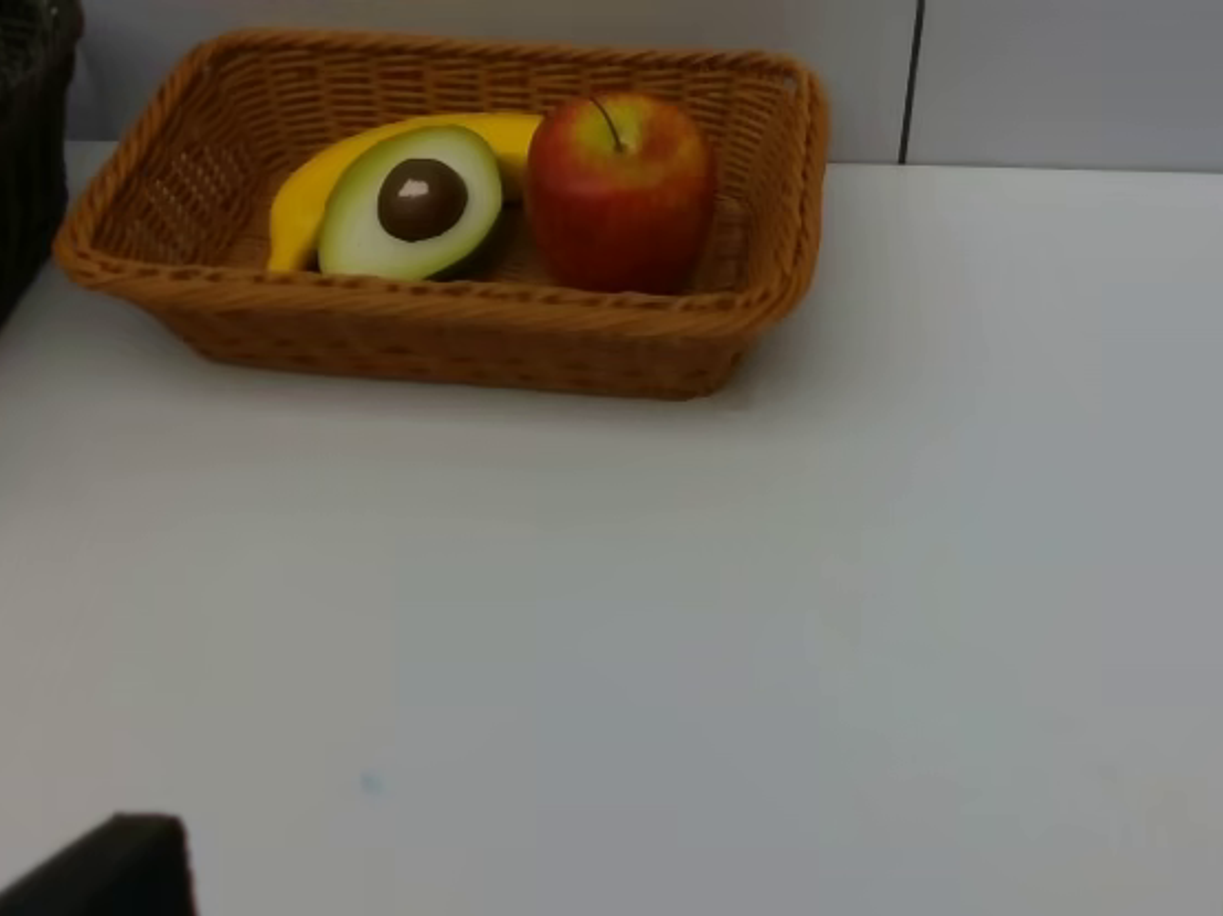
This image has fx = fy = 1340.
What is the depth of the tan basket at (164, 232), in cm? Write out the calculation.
Real size ≈ 29.7 cm
Edges: (87, 193), (817, 231)
Apparent size = √((817 − 87)² + (231 − 193)²) = 731 px
Distance = focal length × real size ÷ apparent size = 1340 × 29.7 ÷ 731 = 54.4 cm
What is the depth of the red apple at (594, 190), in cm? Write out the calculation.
Real size ≈ 7.8 cm
Edges: (526, 188), (713, 196)
Apparent size = √((713 − 526)² + (196 − 188)²) = 187 px
Distance = focal length × real size ÷ apparent size = 1340 × 7.8 ÷ 187 = 55.9 cm
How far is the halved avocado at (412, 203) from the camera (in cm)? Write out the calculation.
Real size ≈ 7.5 cm
Edges: (327, 203), (502, 203)
Apparent size = 502 − 327 = 175 px
Distance = focal length × real size ÷ apparent size = 1340 × 7.5 ÷ 175 = 57.4 cm
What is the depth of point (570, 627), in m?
0.491
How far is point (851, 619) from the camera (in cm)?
49.6
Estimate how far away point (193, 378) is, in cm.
57.5
